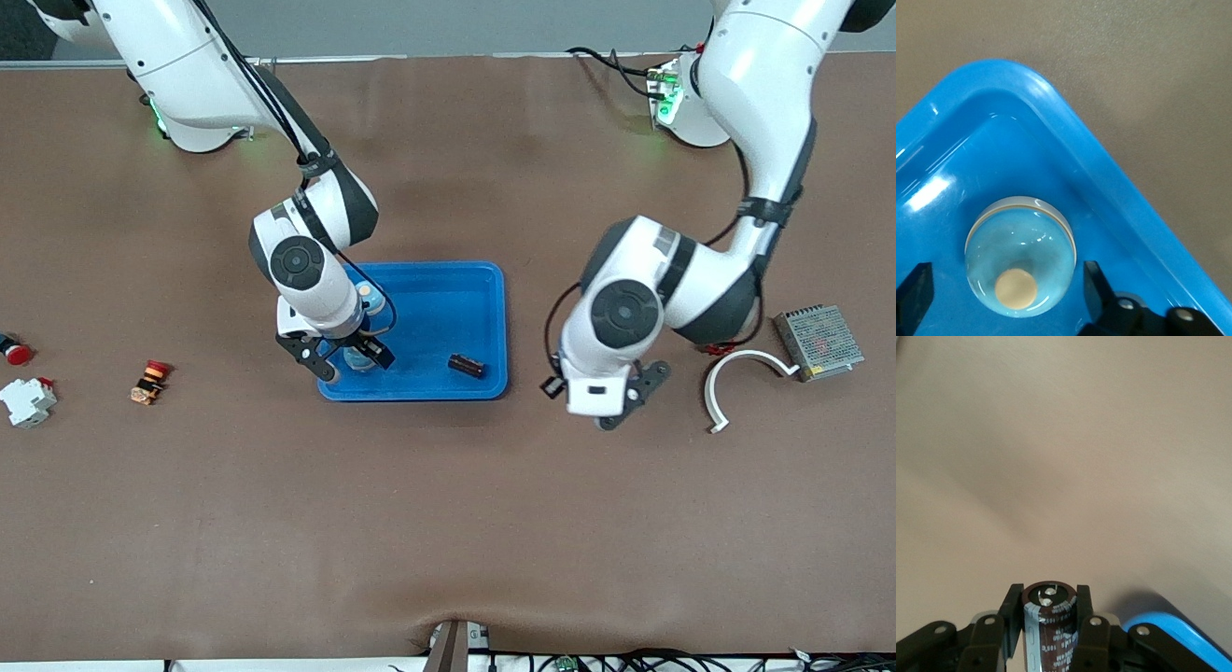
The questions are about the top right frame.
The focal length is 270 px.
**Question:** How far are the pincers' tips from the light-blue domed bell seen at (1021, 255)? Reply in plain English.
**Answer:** The Euclidean distance from the gripper fingertips to the light-blue domed bell seen at (1021, 255) is 41 mm.

